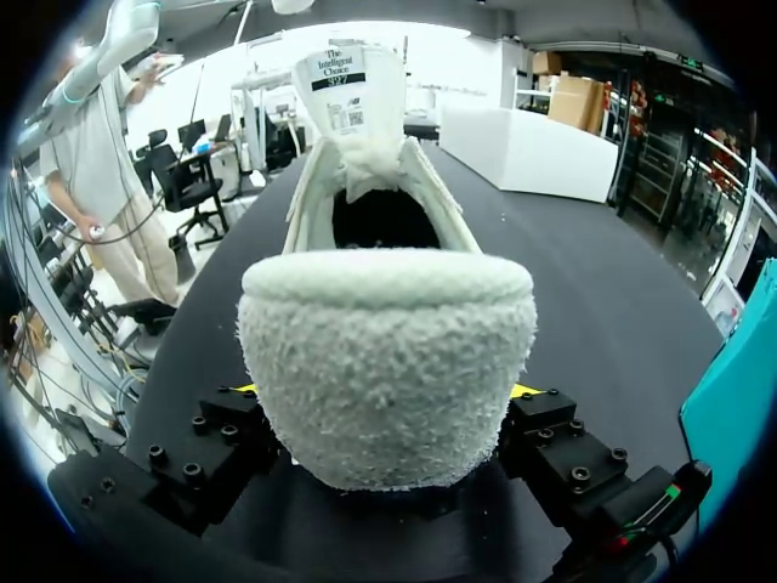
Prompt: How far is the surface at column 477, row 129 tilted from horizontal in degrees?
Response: 90

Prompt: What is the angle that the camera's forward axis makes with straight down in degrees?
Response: 48

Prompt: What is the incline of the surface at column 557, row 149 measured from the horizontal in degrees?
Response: 88

